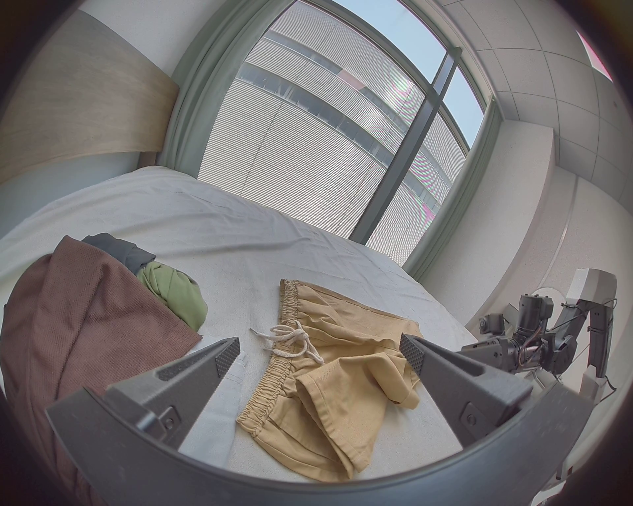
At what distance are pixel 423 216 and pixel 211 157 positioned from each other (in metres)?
1.956

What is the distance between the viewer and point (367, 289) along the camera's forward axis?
634mm

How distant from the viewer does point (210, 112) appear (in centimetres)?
66.7

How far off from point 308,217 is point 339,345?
1149 millimetres

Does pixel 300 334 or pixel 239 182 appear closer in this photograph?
pixel 300 334

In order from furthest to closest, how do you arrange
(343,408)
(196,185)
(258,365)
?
(196,185) → (258,365) → (343,408)

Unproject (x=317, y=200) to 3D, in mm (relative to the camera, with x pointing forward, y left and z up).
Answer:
(1292, -7, 412)

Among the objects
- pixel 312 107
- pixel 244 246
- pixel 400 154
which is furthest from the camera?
pixel 400 154

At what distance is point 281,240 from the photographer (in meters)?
0.651

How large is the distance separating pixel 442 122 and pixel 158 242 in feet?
7.459

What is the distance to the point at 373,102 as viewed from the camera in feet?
3.392

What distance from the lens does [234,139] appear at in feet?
2.924

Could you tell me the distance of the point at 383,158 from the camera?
1.305 meters

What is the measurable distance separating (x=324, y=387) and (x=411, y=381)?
0.207 metres

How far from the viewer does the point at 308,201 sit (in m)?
1.271

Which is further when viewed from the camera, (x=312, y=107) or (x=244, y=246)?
(x=312, y=107)

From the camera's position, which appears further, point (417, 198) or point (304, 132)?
point (417, 198)

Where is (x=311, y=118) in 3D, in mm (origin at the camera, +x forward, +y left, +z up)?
(982, 34, 922)

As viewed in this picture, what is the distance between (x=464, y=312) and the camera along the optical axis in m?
1.394

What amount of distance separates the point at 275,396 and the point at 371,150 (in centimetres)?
155.5

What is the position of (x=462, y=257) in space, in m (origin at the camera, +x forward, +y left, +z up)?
(1.566, -1.647, -0.051)

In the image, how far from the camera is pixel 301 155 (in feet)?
3.581

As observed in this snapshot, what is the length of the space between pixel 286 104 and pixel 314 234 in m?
0.881
